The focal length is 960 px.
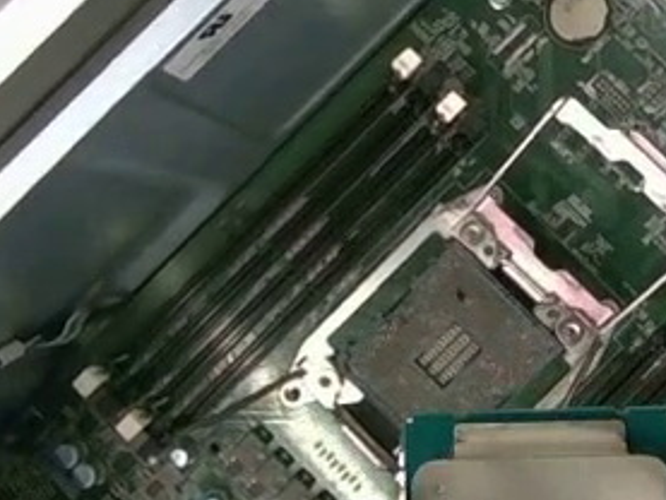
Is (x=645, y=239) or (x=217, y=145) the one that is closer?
(x=217, y=145)

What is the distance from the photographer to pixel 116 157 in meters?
0.242

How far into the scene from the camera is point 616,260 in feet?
1.032

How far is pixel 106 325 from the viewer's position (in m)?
0.343

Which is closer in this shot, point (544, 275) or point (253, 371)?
point (544, 275)

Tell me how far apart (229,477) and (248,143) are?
114mm

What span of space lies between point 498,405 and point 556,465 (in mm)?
165

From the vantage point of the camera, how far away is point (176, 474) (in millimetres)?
341

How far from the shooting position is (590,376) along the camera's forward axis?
315 mm

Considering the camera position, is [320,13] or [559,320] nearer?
[320,13]

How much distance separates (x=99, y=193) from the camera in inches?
10.11

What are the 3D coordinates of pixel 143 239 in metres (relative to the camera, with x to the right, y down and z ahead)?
(-0.060, -0.004, 0.321)

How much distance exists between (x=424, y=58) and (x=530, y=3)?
1.63 inches

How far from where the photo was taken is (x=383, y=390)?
1.068ft

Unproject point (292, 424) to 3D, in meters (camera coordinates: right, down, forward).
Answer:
(-0.013, 0.058, 0.333)

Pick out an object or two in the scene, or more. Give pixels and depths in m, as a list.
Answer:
- cpu cover [609,193]: 0.315 m

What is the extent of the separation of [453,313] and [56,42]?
17.3 cm

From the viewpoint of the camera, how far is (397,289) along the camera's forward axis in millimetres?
326
